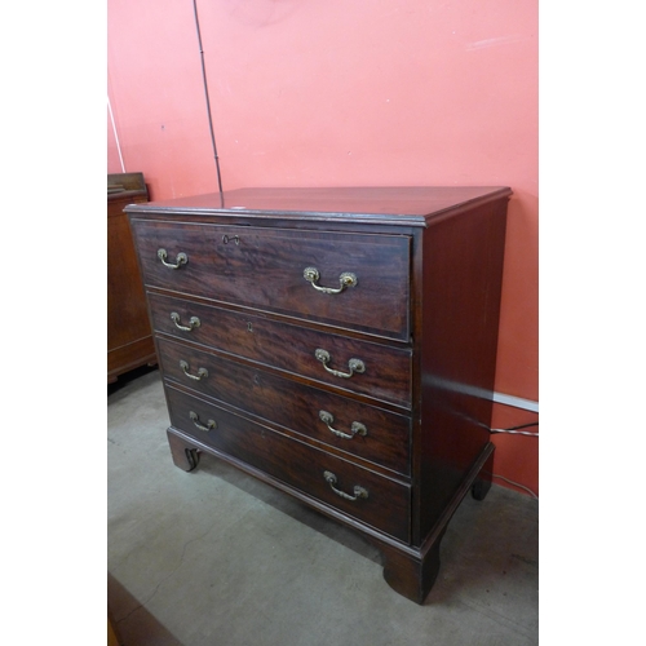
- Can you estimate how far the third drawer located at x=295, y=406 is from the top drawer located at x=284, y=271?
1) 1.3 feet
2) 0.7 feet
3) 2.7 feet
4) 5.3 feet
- 1
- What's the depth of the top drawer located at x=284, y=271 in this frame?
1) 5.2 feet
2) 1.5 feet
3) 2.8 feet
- 1
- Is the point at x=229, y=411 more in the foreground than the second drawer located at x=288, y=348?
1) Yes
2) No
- 2
